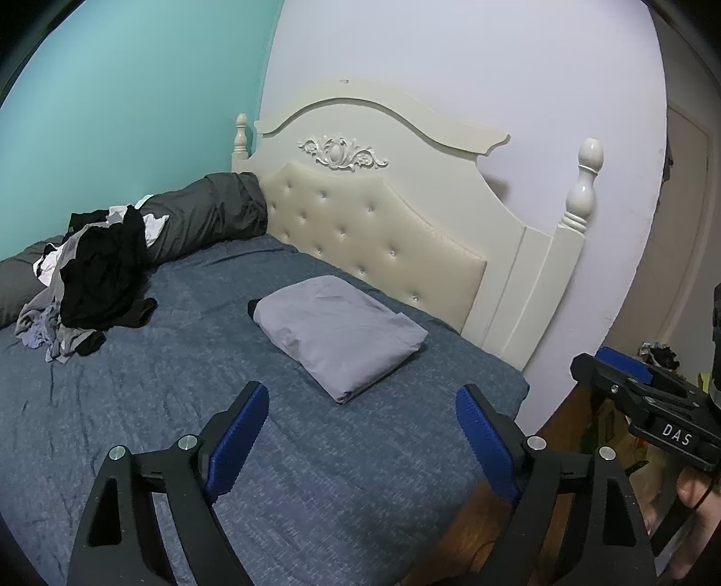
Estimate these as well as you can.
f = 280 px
Guess how far the cream tufted headboard located at (383, 235) is from the lens. I need it in mm. Number only.
734

As seen in the photo, which lies farther from the camera: the dark grey rolled duvet located at (207, 217) or the folded pale grey garment located at (338, 334)?
dark grey rolled duvet

The folded pale grey garment located at (338, 334) to the dark grey rolled duvet located at (207, 217), how far (mm)? Number only.
718

In this picture, how far from the camera is the blue bedsheet located at (135, 406) (mm)? Number only.
385

How long would a straight line from the surface at (476, 293) to the cream tufted headboard located at (383, 235) be (mm)? Number only.
290

